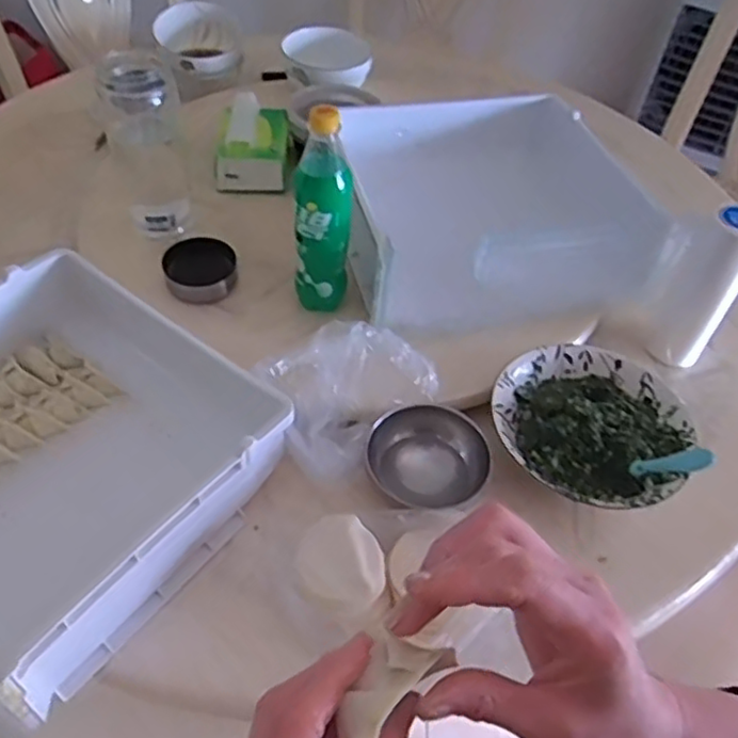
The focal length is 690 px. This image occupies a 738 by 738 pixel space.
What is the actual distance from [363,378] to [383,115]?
395 mm

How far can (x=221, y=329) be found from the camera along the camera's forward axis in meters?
0.777

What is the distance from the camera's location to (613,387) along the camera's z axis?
76.0cm

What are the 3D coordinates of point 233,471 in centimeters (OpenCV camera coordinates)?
(-11.9, 9.0, 60.9)

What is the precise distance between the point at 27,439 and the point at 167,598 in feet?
0.733

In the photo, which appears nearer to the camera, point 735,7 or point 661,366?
point 661,366

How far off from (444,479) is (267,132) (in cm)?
53.1

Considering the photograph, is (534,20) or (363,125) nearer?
(363,125)

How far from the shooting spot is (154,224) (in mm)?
866

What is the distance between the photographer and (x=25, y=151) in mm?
1059

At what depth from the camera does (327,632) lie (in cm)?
58.1

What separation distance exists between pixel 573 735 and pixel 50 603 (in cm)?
55.9

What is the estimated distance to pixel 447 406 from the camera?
0.712 m

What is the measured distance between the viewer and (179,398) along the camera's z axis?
0.735m

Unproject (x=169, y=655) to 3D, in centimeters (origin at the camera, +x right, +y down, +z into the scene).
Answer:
(-17.4, 24.9, 60.4)

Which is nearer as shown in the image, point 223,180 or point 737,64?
point 223,180

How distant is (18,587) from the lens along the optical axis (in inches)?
25.88

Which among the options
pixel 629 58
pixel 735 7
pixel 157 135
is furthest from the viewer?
pixel 629 58

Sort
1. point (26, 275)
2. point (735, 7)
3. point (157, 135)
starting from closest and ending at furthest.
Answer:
1. point (26, 275)
2. point (157, 135)
3. point (735, 7)

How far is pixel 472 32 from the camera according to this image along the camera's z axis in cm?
171.4

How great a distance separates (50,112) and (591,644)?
1.196 metres

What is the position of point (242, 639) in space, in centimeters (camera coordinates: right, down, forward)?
(-11.0, 23.6, 60.7)

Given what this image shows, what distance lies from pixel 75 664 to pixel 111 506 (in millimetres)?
176
